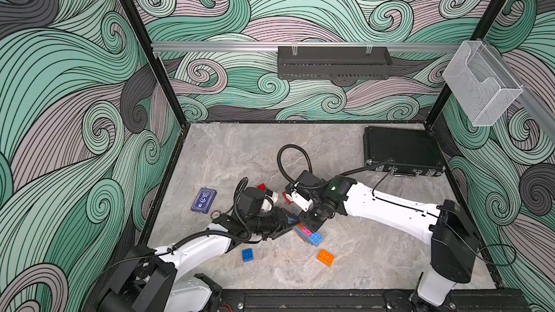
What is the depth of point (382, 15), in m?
0.90
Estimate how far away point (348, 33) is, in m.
0.95
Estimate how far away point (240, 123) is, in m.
1.25
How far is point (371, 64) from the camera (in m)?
0.97
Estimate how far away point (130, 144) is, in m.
0.90
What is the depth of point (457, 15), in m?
0.90
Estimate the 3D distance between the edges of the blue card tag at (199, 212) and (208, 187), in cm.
9.4
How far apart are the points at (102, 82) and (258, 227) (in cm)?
62.3
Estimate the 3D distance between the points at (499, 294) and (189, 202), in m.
1.05
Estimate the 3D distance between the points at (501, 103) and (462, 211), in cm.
49.0
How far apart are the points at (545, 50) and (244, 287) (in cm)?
108.7
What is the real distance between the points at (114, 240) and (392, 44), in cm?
115.8
